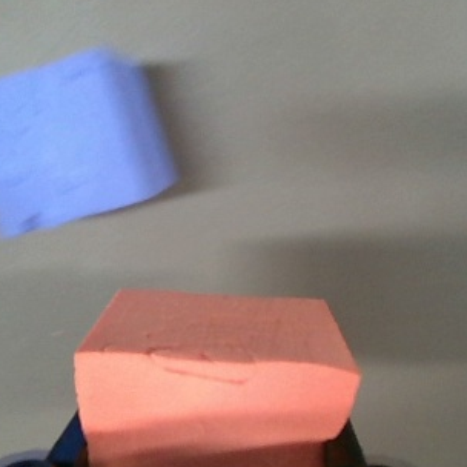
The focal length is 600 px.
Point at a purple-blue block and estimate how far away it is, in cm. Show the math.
Pixel: (65, 137)
Edge pixels: (40, 68), (88, 214)
Size in pixels = √((88 - 40)² + (214 - 68)²) = 154 px
Actual size ≈ 5.8 cm
Distance = focal length · actual size / size in pixels = 600 · 5.8 / 154 = 22.6 cm
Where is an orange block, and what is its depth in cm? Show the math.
Pixel: (211, 397)
Edge pixels: (86, 435), (326, 440)
Size in pixels = √((326 - 86)² + (440 - 435)²) = 240 px
Actual size ≈ 5.3 cm
Distance = focal length · actual size / size in pixels = 600 · 5.3 / 240 = 13.2 cm
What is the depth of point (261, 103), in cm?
27.7
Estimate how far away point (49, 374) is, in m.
0.305
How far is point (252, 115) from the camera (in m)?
0.278
